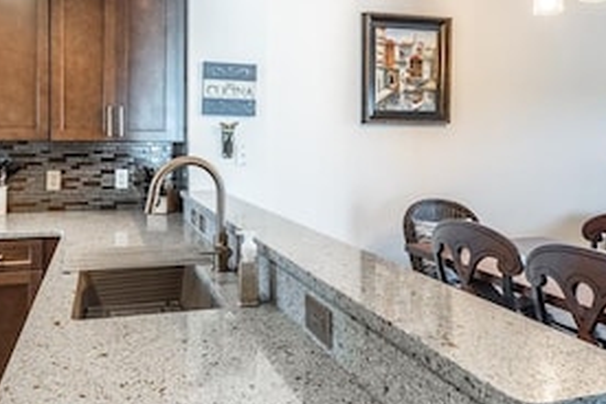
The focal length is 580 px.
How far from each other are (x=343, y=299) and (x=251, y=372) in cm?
23

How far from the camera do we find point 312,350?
128 centimetres

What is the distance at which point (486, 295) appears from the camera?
252cm

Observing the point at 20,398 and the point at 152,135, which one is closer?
the point at 20,398

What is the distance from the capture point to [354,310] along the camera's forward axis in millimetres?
1097

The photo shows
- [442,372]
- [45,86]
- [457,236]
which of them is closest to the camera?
[442,372]

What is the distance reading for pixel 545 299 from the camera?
2191mm

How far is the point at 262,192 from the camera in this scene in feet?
10.7

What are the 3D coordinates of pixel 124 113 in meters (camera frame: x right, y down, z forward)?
(-0.94, -0.47, 2.88)

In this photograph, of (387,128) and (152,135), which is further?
(387,128)

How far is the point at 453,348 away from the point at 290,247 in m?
0.70

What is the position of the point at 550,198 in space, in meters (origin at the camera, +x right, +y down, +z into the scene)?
(1.70, -0.06, 4.28)

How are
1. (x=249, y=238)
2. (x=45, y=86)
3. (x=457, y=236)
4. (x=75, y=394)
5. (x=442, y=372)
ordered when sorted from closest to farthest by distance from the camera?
(x=442, y=372)
(x=75, y=394)
(x=249, y=238)
(x=457, y=236)
(x=45, y=86)

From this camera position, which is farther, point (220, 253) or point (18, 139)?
point (18, 139)

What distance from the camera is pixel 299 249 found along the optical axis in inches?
58.7

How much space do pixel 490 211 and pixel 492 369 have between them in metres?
3.46

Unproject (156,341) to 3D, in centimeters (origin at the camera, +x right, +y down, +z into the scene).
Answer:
(-32, 29, 128)

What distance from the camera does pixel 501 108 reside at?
407cm

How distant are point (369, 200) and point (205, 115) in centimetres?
130

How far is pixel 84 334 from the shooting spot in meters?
1.29

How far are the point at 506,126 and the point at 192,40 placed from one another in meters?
2.32

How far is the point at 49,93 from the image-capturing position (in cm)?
274

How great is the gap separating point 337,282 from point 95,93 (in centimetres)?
210
